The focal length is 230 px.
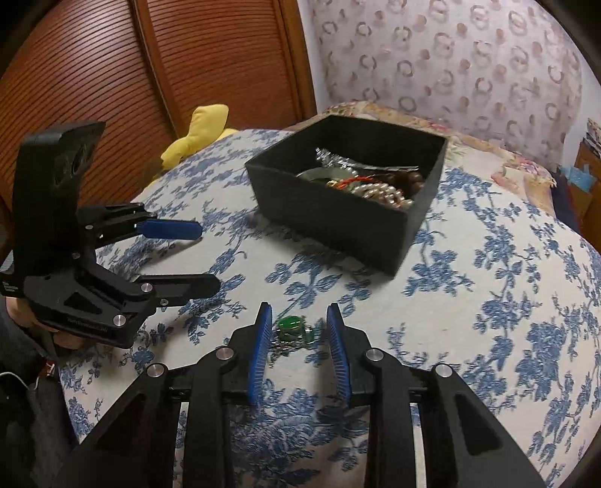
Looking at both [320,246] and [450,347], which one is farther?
[320,246]

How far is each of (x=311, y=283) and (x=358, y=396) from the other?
0.096 m

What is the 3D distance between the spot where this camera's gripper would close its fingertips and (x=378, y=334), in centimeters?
4.7

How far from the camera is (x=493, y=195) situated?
17.9cm

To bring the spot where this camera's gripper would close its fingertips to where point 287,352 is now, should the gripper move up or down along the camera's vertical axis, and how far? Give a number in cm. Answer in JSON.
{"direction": "down", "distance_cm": 2.2}

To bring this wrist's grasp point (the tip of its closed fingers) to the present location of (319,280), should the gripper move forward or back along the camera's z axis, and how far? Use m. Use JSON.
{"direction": "forward", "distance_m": 0.027}

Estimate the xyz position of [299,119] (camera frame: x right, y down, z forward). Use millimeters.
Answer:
(-1, -777, 1189)

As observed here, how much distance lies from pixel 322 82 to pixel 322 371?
236.5cm

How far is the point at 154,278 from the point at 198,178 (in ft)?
0.746

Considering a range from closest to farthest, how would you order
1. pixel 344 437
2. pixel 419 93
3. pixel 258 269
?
pixel 344 437 → pixel 258 269 → pixel 419 93

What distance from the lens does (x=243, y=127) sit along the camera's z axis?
933mm

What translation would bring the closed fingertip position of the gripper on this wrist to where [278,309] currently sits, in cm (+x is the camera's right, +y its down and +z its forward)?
(-1.5, 0.0, 1.7)

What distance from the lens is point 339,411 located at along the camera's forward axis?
9.9 centimetres

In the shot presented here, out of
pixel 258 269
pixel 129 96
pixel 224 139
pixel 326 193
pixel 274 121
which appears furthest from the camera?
pixel 274 121

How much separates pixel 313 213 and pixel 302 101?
4.317 feet

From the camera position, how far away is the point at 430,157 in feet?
0.567

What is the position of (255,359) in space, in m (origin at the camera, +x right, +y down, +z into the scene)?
(-0.016, 0.039, 0.077)

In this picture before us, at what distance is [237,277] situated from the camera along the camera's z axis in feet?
0.555

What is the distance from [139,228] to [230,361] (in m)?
0.153

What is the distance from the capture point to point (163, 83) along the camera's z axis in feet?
1.780

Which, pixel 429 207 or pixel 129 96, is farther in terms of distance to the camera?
pixel 129 96

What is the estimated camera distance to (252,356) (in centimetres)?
7.8

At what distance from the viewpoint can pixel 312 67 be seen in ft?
5.396

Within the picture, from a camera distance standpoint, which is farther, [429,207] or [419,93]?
[419,93]

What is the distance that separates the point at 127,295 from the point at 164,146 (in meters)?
0.862

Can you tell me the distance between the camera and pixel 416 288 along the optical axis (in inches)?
5.41

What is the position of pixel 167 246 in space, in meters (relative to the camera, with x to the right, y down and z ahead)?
(-0.136, -0.007, 0.211)
